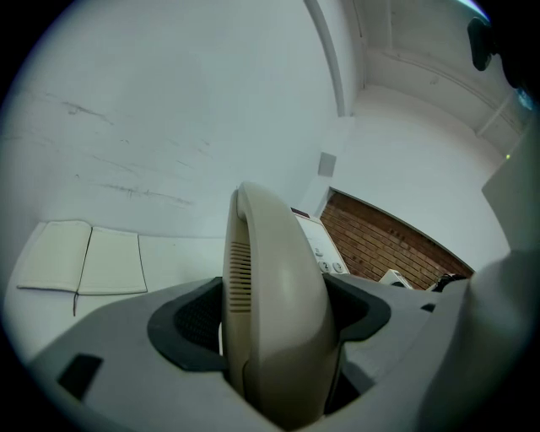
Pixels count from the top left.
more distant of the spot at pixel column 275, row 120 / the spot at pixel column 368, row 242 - the spot at pixel column 368, row 242
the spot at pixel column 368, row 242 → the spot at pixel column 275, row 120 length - 134.7 cm
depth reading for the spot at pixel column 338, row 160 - 112.1 cm
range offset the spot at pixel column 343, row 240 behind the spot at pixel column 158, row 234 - 87.2 cm
